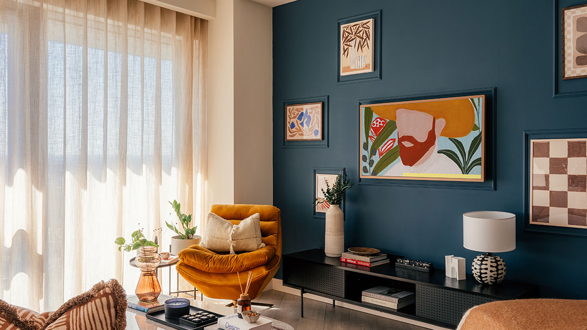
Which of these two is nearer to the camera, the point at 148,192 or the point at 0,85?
the point at 0,85

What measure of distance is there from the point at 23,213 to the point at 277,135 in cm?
235

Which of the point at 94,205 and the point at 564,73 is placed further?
the point at 94,205

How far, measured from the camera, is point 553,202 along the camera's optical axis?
296 cm

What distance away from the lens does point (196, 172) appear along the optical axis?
14.6ft

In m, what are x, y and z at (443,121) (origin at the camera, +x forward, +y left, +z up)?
(3.42, -1.14, 0.33)

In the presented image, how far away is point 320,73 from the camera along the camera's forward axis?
4274 mm

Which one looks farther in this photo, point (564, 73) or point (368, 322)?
point (368, 322)

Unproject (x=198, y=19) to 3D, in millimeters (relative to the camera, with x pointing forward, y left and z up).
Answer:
(4467, 949, 1452)

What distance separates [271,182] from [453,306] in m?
2.28

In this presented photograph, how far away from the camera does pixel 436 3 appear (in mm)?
3520

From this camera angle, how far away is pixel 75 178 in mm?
3565

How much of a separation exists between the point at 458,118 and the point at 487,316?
168 centimetres

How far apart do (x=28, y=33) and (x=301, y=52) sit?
7.61 ft

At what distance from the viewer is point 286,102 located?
14.9ft

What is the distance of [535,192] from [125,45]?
3.40m

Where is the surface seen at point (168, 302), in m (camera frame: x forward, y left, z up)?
(2.44, 0.67, -0.74)

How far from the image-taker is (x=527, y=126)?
3081 millimetres

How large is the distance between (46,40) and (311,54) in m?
2.25

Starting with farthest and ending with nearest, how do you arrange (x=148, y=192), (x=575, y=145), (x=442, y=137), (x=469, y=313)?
(x=148, y=192), (x=442, y=137), (x=575, y=145), (x=469, y=313)

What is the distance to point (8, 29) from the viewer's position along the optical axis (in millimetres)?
3195

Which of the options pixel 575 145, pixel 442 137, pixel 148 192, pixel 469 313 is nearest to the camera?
pixel 469 313

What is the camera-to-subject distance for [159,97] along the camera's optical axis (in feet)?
13.5
